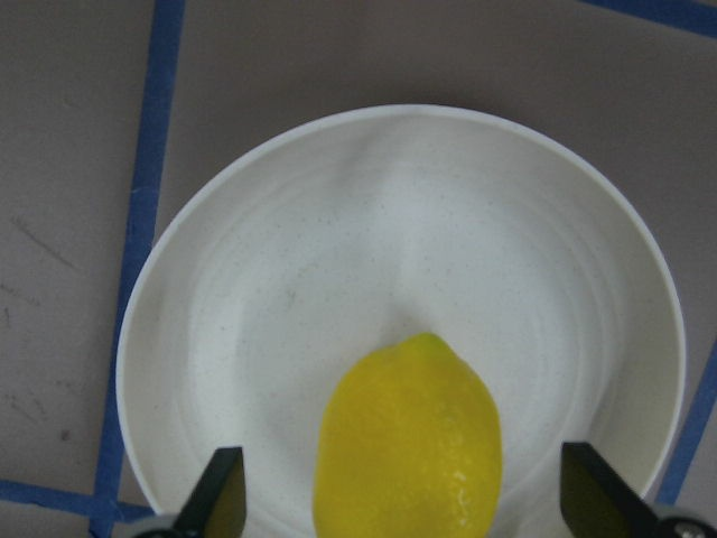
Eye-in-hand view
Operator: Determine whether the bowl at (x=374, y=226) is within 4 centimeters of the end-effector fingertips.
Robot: Nope
